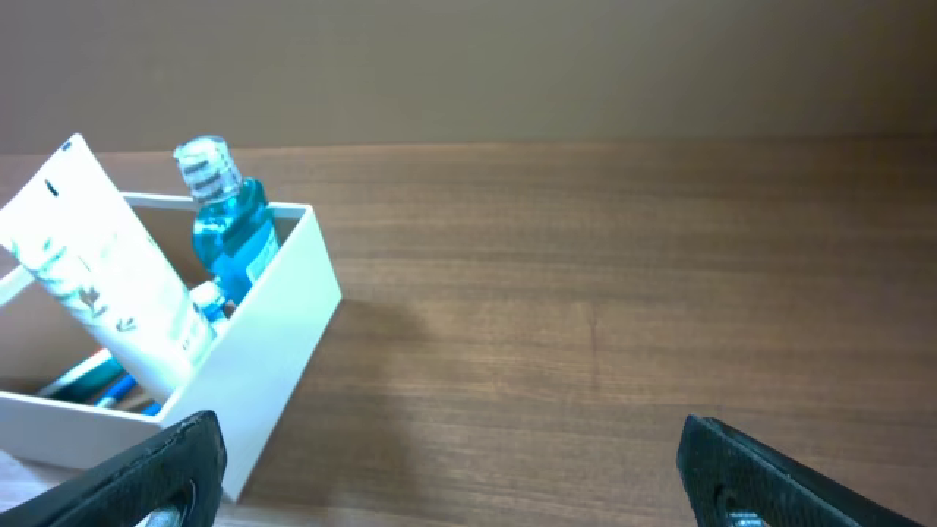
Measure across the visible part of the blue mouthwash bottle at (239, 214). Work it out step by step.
Actual size ≈ 5.2 cm
Edge pixels: (193, 225), (269, 208)
Size in the image = √((269 - 193)² + (225 - 208)²) = 78 px
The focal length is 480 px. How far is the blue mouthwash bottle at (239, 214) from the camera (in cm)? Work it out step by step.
Distance = focal length × actual size / size in the image = 480 × 5.2 / 78 = 32.0 cm
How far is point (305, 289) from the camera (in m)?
0.361
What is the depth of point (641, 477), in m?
0.301
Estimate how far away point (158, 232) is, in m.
0.415
